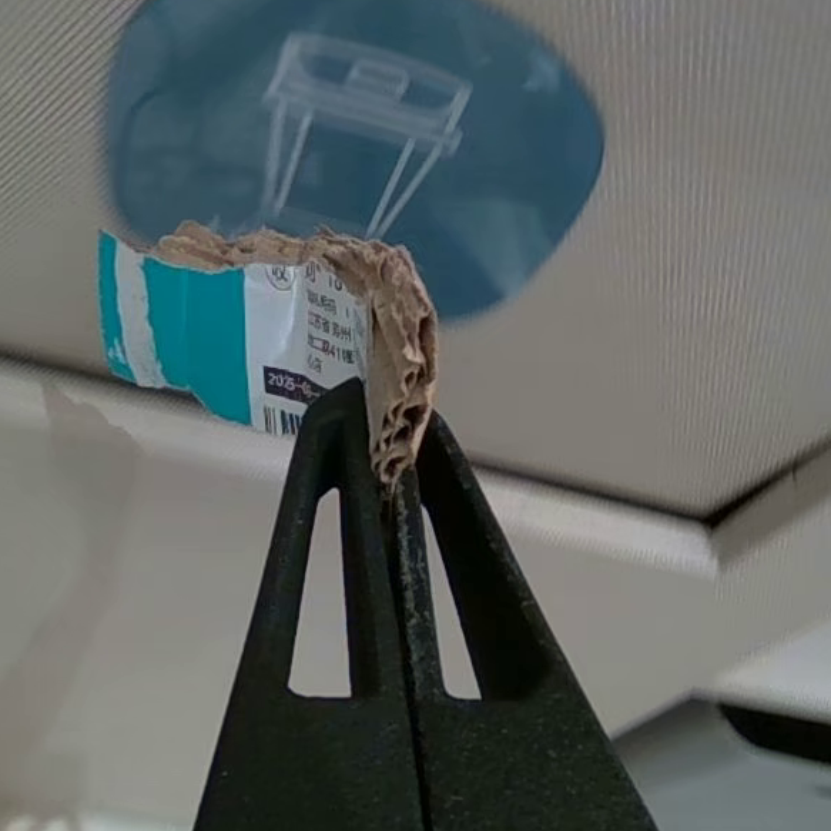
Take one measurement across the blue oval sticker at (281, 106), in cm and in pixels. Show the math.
Real span ≈ 10.0 cm
Edges: (111, 60), (592, 190)
Span in the image = √((592 - 111)² + (190 - 60)²) = 498 px
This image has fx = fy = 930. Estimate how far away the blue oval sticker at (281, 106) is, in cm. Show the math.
Depth = focal length × real span / span in the image = 930 × 10.0 / 498 = 18.7 cm
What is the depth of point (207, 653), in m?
0.40
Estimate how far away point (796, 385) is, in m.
0.24
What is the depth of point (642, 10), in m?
0.16
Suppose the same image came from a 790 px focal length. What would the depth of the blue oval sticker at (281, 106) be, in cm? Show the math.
Depth = focal length × real span / span in the image = 790 × 10.0 / 498 = 15.9 cm
